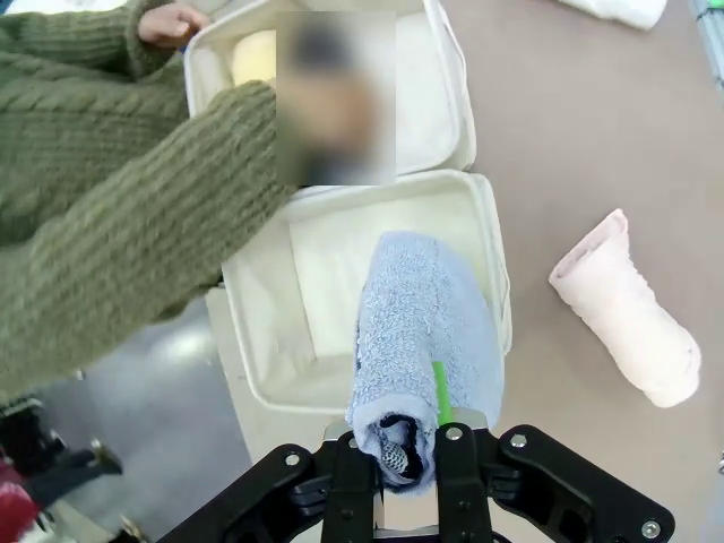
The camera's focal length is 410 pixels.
I'd like to know how much farther pixel (x=196, y=304) is than pixel (x=112, y=46) from where the camera is. Answer in m.
Answer:
The difference in camera distance, pixel (x=196, y=304) minus pixel (x=112, y=46), is 1.41 m.
Which one's further back, pixel (x=429, y=110) or pixel (x=50, y=487)?
Answer:
Of pixel (x=429, y=110) and pixel (x=50, y=487), the more distant from the viewpoint is pixel (x=50, y=487).
Please determine how far apart pixel (x=141, y=446) and pixel (x=50, y=487) are. Answer in m.
Answer:
The real-world distance between pixel (x=141, y=446) and pixel (x=50, y=487) is approximately 0.90 m.
Taking pixel (x=275, y=66) as the reference, how far behind it is pixel (x=215, y=465) in depth? Answer in m.
Answer:
Relative to pixel (x=275, y=66), pixel (x=215, y=465) is further back by 1.59 m.
